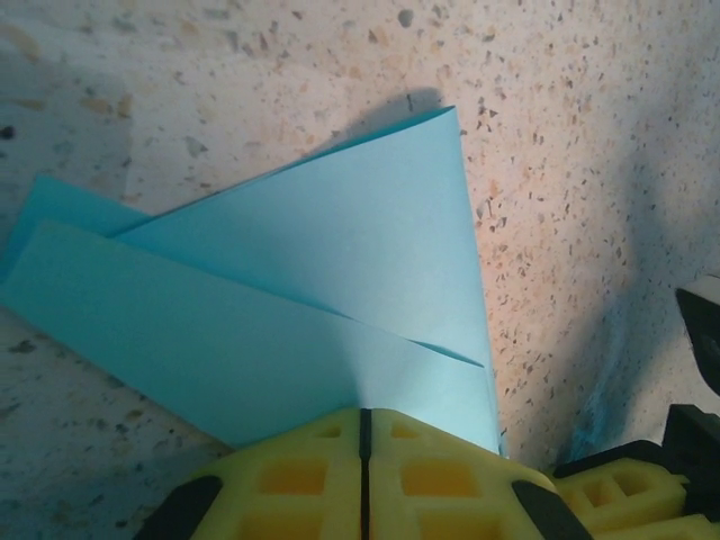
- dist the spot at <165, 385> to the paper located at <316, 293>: 0.028 m
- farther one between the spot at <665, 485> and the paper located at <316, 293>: the spot at <665, 485>
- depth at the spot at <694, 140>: 0.178 m
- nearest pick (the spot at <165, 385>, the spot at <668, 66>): the spot at <165, 385>
